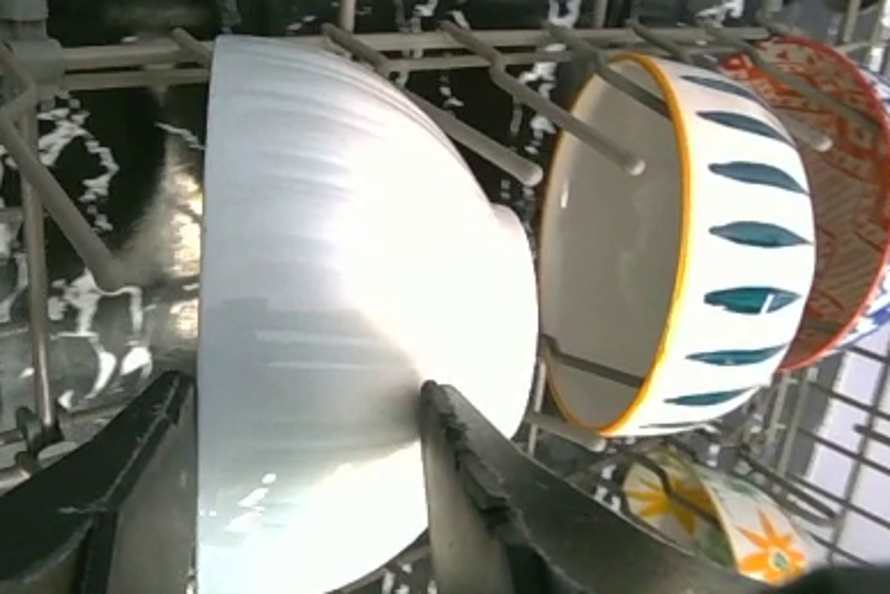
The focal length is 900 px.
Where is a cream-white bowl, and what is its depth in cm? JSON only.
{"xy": [364, 270], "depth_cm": 14.7}
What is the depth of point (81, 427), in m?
0.276
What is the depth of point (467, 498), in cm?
9.5
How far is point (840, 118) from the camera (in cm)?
27.0
